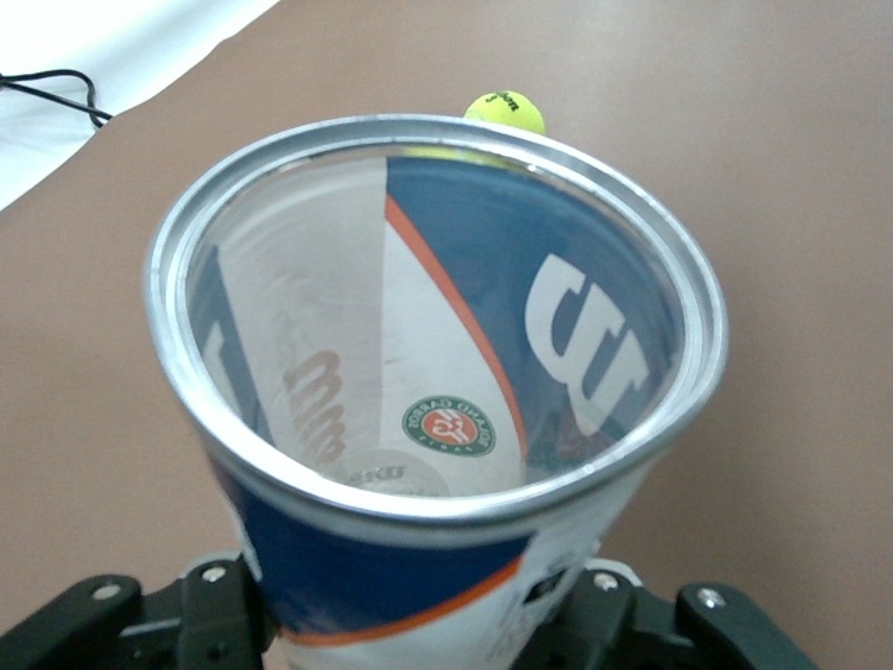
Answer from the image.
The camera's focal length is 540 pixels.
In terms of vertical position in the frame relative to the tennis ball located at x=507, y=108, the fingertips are further down.
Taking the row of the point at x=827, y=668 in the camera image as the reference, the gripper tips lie above it.
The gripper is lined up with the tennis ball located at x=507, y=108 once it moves 51mm to the right and 211mm up.
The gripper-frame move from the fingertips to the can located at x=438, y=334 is 7mm to the right, 64mm up and 7mm forward.
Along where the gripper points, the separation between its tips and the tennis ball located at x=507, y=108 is 247mm.
